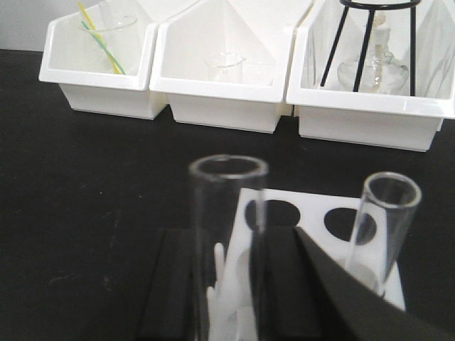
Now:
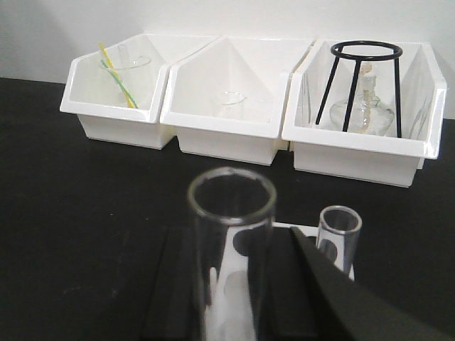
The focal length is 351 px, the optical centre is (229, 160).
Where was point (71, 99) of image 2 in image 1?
[51, 66]
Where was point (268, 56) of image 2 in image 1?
[267, 11]
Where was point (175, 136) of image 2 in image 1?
[167, 104]
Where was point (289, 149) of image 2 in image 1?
[294, 114]
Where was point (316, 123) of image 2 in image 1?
[321, 85]
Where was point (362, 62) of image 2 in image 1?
[376, 12]
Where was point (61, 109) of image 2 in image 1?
[41, 79]
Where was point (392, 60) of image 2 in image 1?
[409, 9]
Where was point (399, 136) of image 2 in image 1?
[413, 95]
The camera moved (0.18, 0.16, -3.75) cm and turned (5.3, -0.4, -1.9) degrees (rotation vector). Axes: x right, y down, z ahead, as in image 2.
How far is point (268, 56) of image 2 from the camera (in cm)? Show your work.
In image 1: (267, 11)
Lens distortion: small
With the camera's turn undone = (267, 11) rotated by (-5.3, 0.4, 1.9) degrees = (272, 49)
Parallax in y = 49 - 56 = -7 px, too small to triangulate
Depth ~ 58.9 cm
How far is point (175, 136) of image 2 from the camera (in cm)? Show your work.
In image 1: (167, 104)
Lens distortion: small
With the camera's turn undone = (167, 104) rotated by (-5.3, 0.4, 1.9) degrees = (172, 135)
Parallax in x = 172 - 175 = -3 px, too small to triangulate
Depth ~ 53.7 cm
